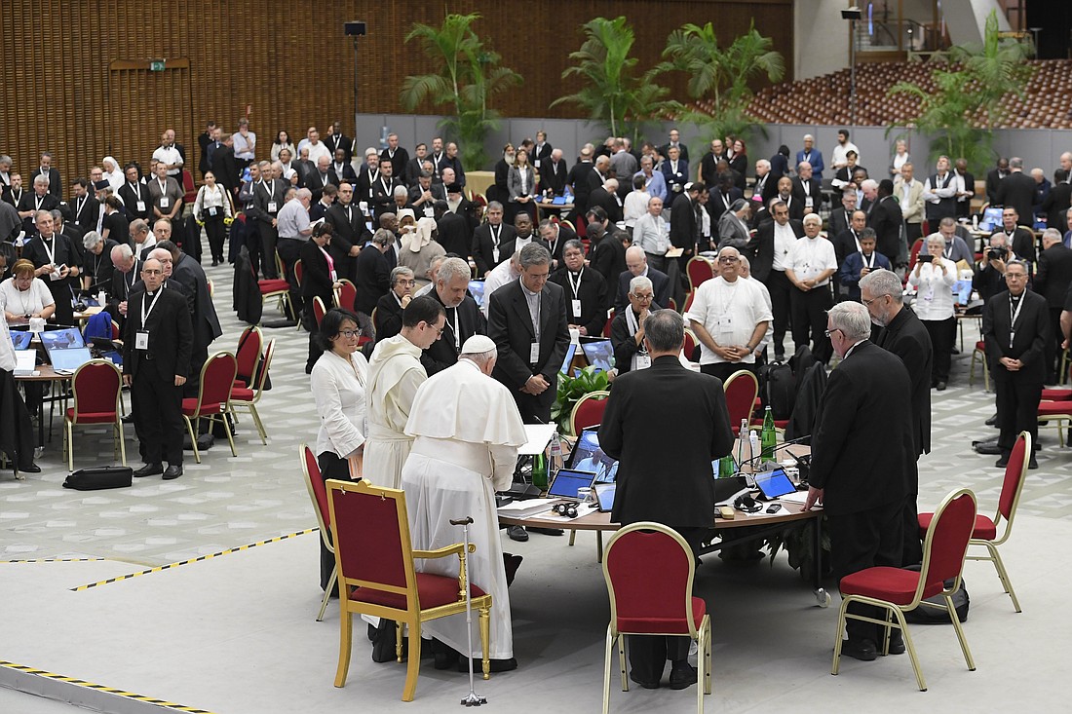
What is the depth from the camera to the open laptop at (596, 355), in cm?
1969.3
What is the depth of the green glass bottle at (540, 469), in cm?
1266.8
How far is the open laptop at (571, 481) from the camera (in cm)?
1242.5
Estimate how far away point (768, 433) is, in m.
13.215
